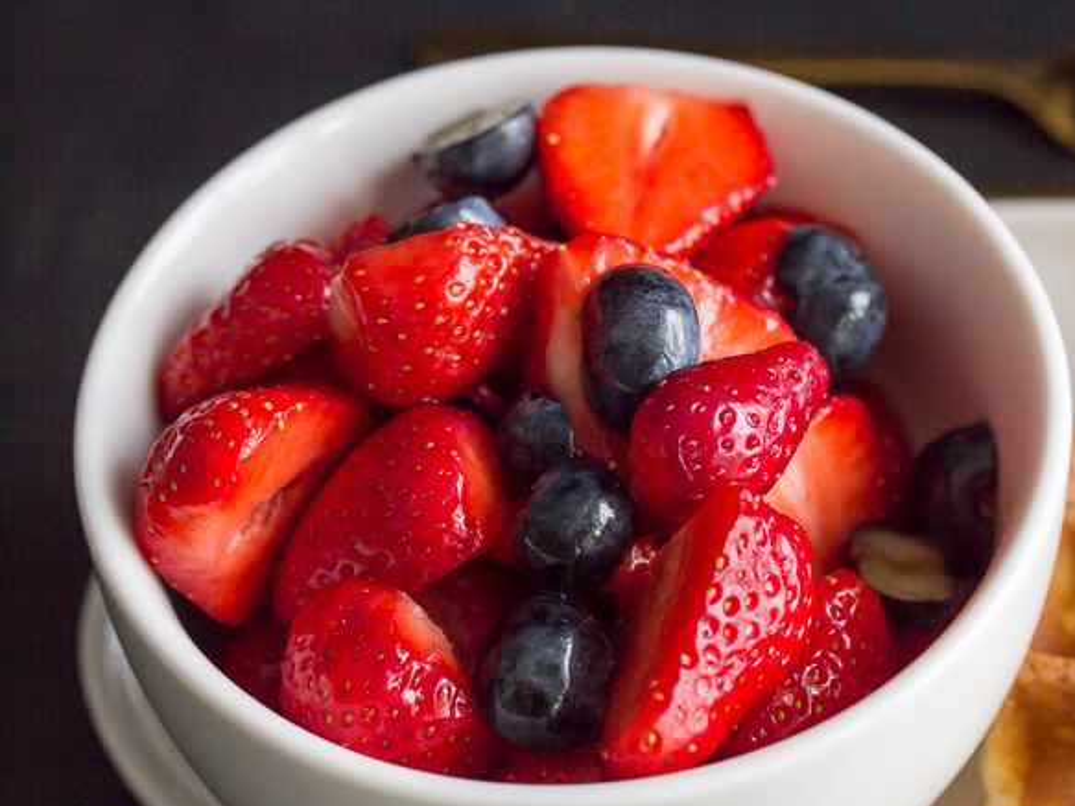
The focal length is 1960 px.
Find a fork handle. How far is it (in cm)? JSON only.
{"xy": [897, 74], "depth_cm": 36.5}
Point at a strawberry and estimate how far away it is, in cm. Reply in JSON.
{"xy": [708, 633], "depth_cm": 19.9}
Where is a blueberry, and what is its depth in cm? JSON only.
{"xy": [635, 338], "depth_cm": 21.4}
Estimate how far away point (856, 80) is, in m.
0.36
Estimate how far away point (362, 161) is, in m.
0.27
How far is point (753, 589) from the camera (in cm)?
20.2
